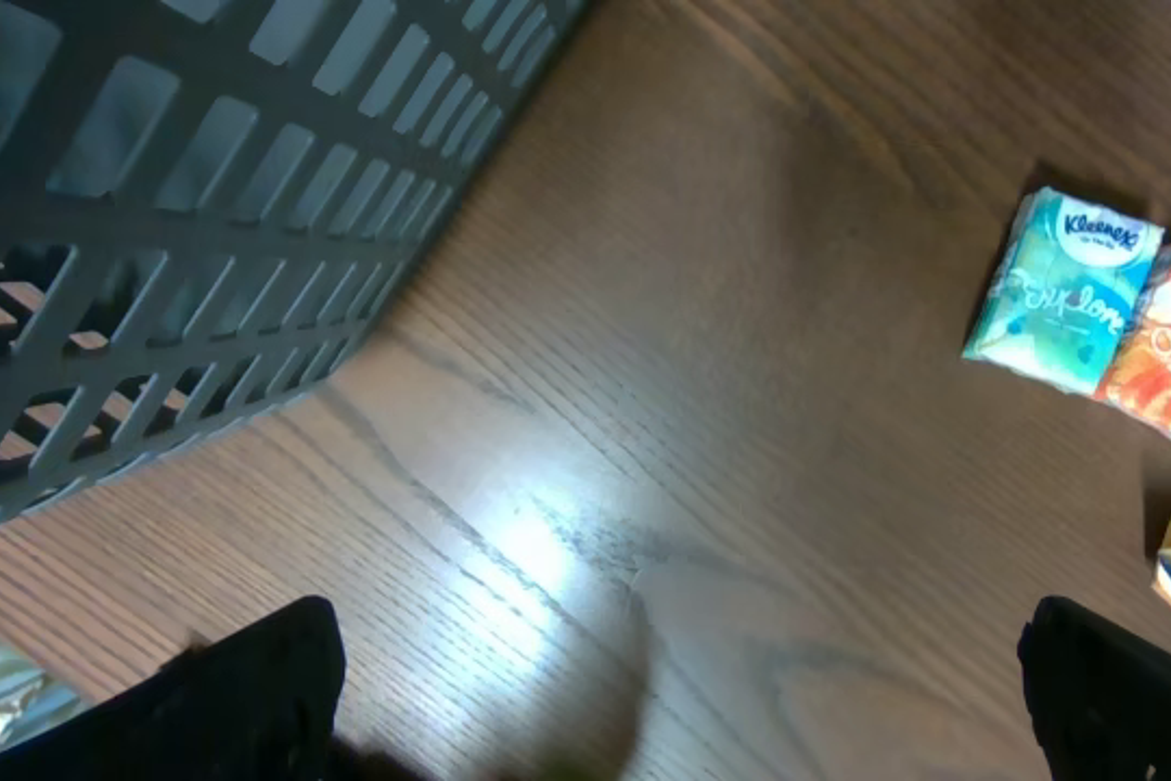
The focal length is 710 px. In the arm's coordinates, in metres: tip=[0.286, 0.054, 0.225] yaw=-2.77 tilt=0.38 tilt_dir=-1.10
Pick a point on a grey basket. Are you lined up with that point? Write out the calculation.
Grey basket: pixel (233, 144)
Spot straight below the gripper: (690, 426)
Error right in the picture ≈ -0.098 m
Error up in the picture ≈ 0.082 m
Picture right, in the arm's axes = (cos(yaw), sin(yaw)) = (cos(-2.77), sin(-2.77)) = (-0.932, -0.363)
Picture up, in the arm's axes = (-sin(yaw), cos(yaw)) = (0.363, -0.932)
Move = error right × picture right + error up × picture up = -0.098 × (-0.932, -0.363) + 0.082 × (0.363, -0.932) = (0.121, -0.041) m
Target = tip + move = (0.286, 0.054) + (0.121, -0.041) = (0.407, 0.013) m
Length of the move = √(0.121² + (-0.041)²) = 0.128 m
Lined up (within 0.02 m)? 0.128 ≥ 0.02, so no
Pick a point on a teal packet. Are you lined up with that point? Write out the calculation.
Teal packet: pixel (1083, 250)
Spot straight below the gripper: (690, 426)
Error right in the picture ≈ 0.158 m
Error up in the picture ≈ 0.079 m
Picture right, in the arm's axes = (cos(yaw), sin(yaw)) = (cos(-2.77), sin(-2.77)) = (-0.932, -0.363)
Picture up, in the arm's axes = (-sin(yaw), cos(yaw)) = (0.363, -0.932)
Move = error right × picture right + error up × picture up = 0.158 × (-0.932, -0.363) + 0.079 × (0.363, -0.932) = (-0.119, -0.131) m
Target = tip + move = (0.286, 0.054) + (-0.119, -0.131) = (0.167, -0.077) m
Length of the move = √((-0.119)² + (-0.131)²) = 0.177 m
Lined up (within 0.02 m)? 0.177 ≥ 0.02, so no
